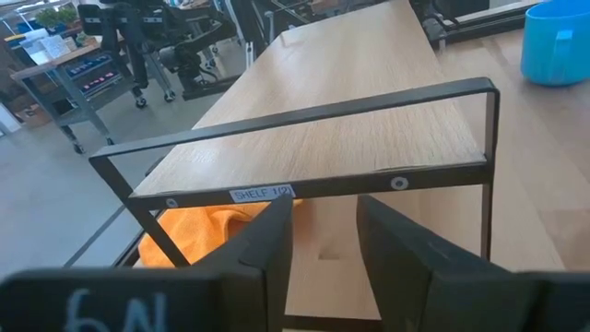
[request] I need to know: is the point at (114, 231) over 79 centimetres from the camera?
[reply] Yes
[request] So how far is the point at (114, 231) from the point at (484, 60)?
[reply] ~212.6 centimetres
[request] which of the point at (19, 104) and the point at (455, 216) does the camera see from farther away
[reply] The point at (19, 104)
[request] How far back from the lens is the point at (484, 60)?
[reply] ~51.9 centimetres
